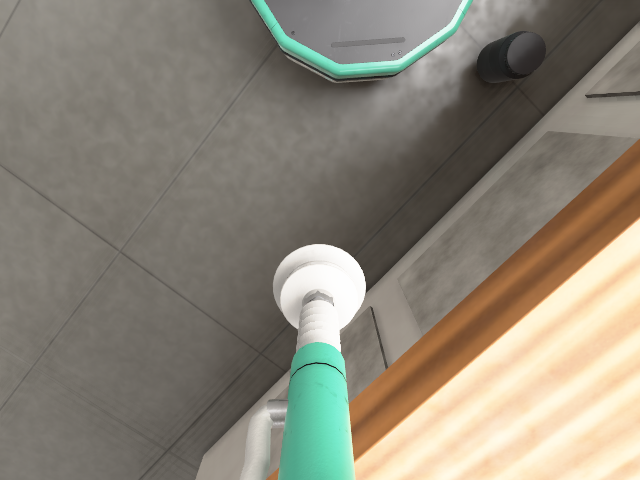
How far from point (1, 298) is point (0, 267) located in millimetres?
119

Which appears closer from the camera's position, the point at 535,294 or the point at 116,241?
the point at 535,294

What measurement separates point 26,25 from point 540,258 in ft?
4.598

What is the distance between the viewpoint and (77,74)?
1.130 meters

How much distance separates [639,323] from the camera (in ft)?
1.069

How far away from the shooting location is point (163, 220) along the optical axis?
126.5 centimetres

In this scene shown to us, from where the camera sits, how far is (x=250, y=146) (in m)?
1.191

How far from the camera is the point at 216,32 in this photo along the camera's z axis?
43.09 inches

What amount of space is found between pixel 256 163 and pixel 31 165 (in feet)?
2.294

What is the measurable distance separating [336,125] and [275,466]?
3.162 ft

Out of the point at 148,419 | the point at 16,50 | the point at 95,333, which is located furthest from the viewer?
the point at 148,419

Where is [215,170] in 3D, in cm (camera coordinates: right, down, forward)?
(-32.5, -21.6, 121.4)

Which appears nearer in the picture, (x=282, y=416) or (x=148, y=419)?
(x=282, y=416)

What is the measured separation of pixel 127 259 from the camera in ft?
4.289

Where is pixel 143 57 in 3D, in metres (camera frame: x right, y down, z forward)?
(-0.504, -0.521, 1.115)

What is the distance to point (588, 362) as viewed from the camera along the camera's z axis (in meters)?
0.338

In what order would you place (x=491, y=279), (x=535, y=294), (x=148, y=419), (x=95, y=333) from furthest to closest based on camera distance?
(x=148, y=419) → (x=95, y=333) → (x=491, y=279) → (x=535, y=294)

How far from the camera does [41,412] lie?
59.25 inches

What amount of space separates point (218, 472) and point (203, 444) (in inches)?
9.85

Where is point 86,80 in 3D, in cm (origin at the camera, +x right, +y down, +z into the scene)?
(-67.9, -46.4, 113.5)

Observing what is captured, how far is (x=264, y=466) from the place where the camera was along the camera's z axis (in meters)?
0.093

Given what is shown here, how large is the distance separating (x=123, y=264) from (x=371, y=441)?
1.183 metres

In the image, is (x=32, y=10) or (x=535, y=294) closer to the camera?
(x=535, y=294)
